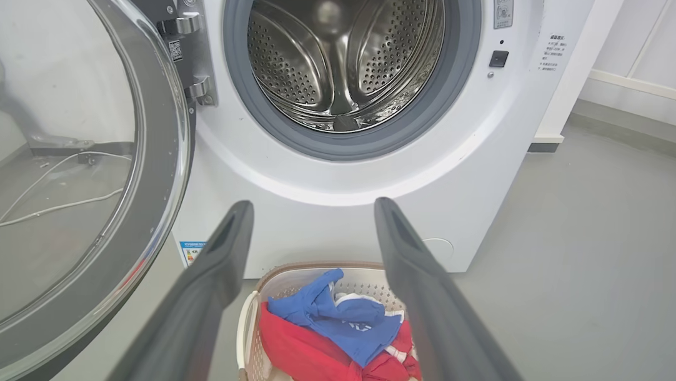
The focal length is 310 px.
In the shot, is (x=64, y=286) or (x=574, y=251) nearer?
(x=64, y=286)

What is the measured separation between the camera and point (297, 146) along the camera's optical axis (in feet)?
1.591

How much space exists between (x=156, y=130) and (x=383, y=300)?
1.513 feet

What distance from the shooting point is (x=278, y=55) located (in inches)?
29.53

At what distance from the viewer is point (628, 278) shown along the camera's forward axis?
74.8 cm

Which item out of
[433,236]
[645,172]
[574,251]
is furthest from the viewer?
[645,172]

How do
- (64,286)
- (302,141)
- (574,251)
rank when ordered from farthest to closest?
(574,251) → (302,141) → (64,286)

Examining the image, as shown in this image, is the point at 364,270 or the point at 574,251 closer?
the point at 364,270

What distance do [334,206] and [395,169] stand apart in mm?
122

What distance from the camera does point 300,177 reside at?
518mm

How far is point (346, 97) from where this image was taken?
847 millimetres

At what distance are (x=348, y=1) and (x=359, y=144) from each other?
41.5cm

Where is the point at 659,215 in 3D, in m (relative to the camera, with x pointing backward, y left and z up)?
(-0.954, -1.016, -0.079)

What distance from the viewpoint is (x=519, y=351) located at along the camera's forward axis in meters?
0.589

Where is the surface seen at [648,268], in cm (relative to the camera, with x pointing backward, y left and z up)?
(-77.9, -80.0, -20.0)

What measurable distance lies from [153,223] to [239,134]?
20.5cm

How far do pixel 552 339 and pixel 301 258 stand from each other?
1.735ft

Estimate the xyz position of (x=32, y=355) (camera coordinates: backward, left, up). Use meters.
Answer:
(-0.202, 0.218, -0.118)

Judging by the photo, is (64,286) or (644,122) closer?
(64,286)

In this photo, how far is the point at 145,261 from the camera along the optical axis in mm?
280

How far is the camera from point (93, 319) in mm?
242

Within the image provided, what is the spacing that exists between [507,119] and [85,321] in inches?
22.10

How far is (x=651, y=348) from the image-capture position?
1.981 ft
